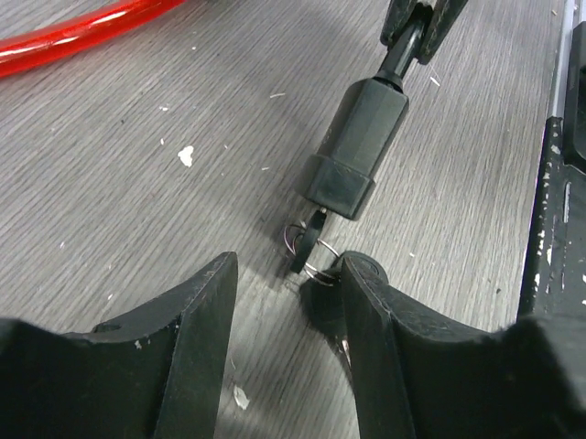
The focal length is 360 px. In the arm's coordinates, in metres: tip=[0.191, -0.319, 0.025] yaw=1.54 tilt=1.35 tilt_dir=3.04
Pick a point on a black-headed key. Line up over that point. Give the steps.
Black-headed key: pixel (308, 245)
Going straight down, the gripper lands at: (288, 262)
Offset right in the picture ≈ 0.005 m
Offset up in the picture ≈ 0.003 m
Picture right, in the arm's axes = (cos(yaw), sin(yaw)) = (cos(1.54), sin(1.54)) = (0.031, 1.000)
Picture up, in the arm's axes = (-sin(yaw), cos(yaw)) = (-1.000, 0.031)
Move = offset right × picture right + offset up × picture up = 0.005 × (0.031, 1.000) + 0.003 × (-1.000, 0.031) = (-0.003, 0.005) m
New position = tip + move = (0.191, -0.319) + (-0.003, 0.005) = (0.188, -0.314) m
Distance to move = √((-0.003)² + 0.005²) = 0.006 m
Lined up already (within 0.02 m)? 0.006 < 0.02, so yes
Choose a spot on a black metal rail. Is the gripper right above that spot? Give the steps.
Black metal rail: pixel (549, 238)
Going straight down, the gripper lands at: (288, 262)
Offset right in the picture ≈ 0.179 m
Offset up in the picture ≈ 0.041 m
Picture right, in the arm's axes = (cos(yaw), sin(yaw)) = (cos(1.54), sin(1.54)) = (0.031, 1.000)
Picture up, in the arm's axes = (-sin(yaw), cos(yaw)) = (-1.000, 0.031)
Move = offset right × picture right + offset up × picture up = 0.179 × (0.031, 1.000) + 0.041 × (-1.000, 0.031) = (-0.035, 0.180) m
New position = tip + move = (0.191, -0.319) + (-0.035, 0.180) = (0.156, -0.139) m
Distance to move = √((-0.035)² + 0.180²) = 0.183 m
Lined up (within 0.02 m)? 0.183 ≥ 0.02, so no
